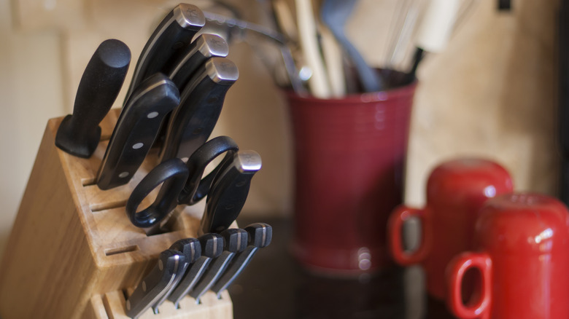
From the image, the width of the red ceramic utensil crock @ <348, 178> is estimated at 0.12 metres.
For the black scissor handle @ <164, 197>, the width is 0.03 metres.
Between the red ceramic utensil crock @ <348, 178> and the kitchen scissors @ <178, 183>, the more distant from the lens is the red ceramic utensil crock.
